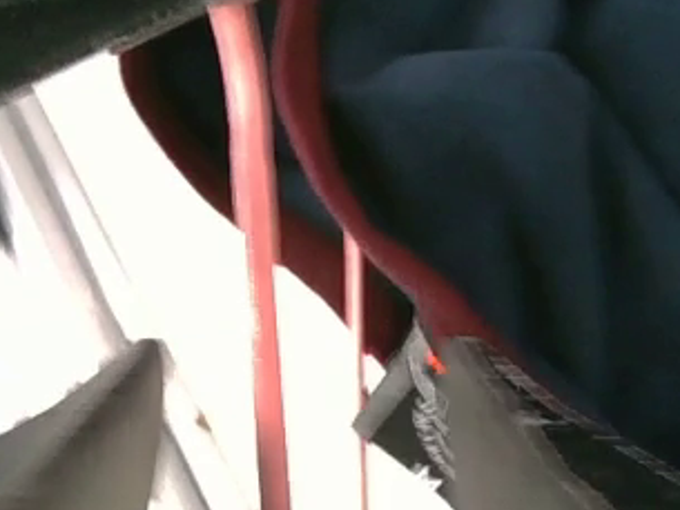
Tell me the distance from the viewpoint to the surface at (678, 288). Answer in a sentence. I'd say 153 mm.
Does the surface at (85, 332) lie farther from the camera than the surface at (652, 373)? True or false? true
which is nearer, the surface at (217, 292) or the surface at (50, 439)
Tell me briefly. Should be the surface at (50, 439).
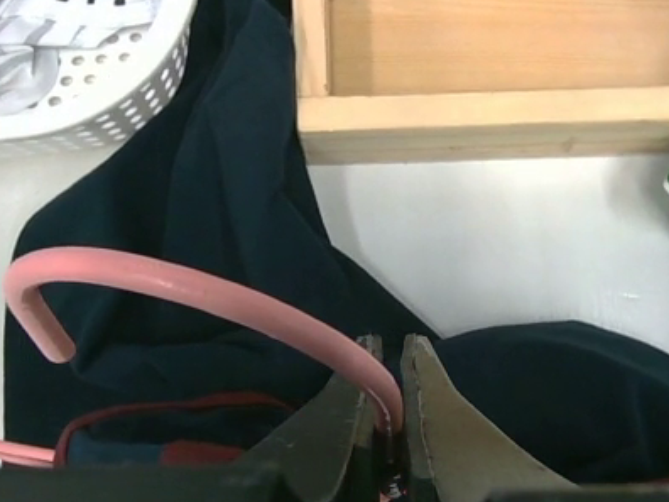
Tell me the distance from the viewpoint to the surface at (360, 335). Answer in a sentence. I'd say 307 mm.
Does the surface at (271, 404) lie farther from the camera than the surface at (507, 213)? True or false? false
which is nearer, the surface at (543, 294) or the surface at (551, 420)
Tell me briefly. Should be the surface at (551, 420).
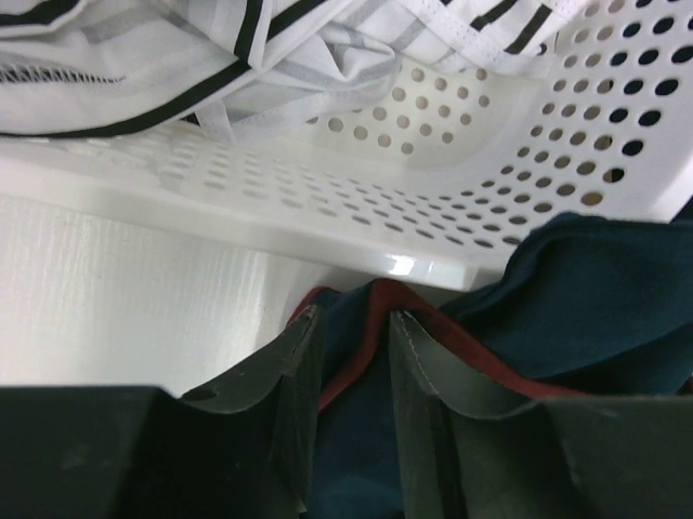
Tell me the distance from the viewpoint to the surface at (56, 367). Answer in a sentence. I'd say 195 mm.
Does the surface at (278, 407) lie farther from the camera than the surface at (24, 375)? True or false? false
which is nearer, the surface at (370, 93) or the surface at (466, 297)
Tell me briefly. Should be the surface at (466, 297).
